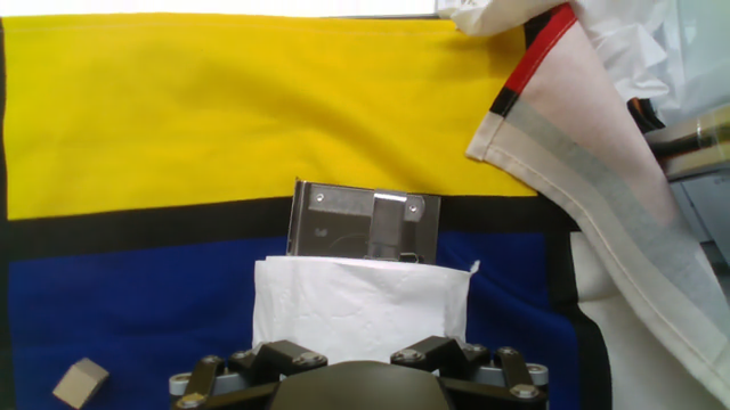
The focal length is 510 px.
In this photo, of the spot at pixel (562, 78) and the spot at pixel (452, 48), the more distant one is the spot at pixel (452, 48).
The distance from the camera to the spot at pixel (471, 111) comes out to 0.374 m.
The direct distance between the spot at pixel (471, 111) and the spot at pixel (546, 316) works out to 0.153 m.
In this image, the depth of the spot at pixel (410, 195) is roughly 0.344 m.
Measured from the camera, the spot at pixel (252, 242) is 0.348 m away.
